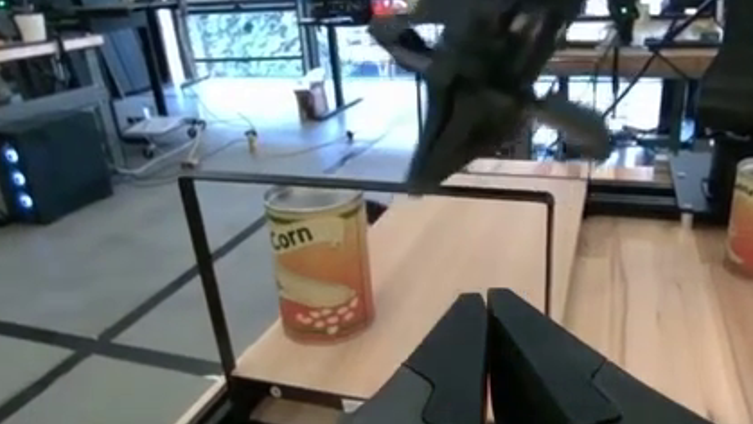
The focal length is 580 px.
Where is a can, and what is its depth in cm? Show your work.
Location: (317, 216)
Edges: (314, 190), (325, 342)
Apparent size = √((325 - 314)² + (342 - 190)²) = 152 px
Actual size ≈ 10.3 cm
Distance = focal length × actual size / apparent size = 580 × 10.3 / 152 = 39.3 cm
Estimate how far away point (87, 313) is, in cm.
209.3
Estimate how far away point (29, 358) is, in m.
1.851
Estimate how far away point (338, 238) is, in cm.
37.2
